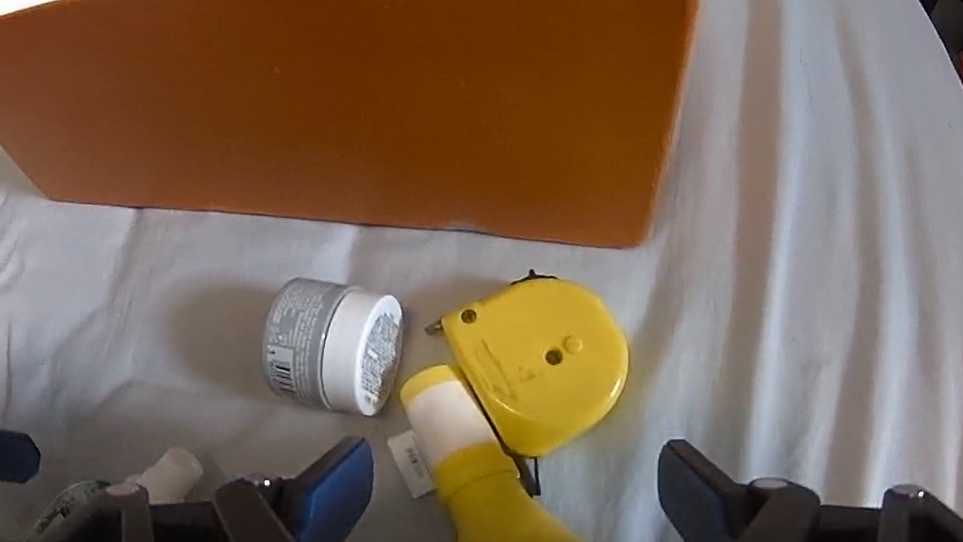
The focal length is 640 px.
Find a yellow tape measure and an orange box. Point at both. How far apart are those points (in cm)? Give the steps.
Yellow tape measure: pixel (536, 365), depth ≈ 18.5 cm
Orange box: pixel (358, 93), depth ≈ 16.9 cm
Offset in the image plane ≈ 9.3 cm
Depth offset = 18.5 - 16.9 = 1.6 cm
Distance = sqrt(offset in the image plane^2 + depth offset^2) = sqrt(9.3^2 + 1.6^2) = 9.4 cm
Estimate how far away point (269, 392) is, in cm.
20.1
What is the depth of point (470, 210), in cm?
21.3
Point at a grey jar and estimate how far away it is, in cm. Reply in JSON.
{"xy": [332, 342], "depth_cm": 17.4}
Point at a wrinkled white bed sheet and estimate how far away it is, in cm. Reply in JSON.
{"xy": [822, 236], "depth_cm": 22.3}
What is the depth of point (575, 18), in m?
0.138
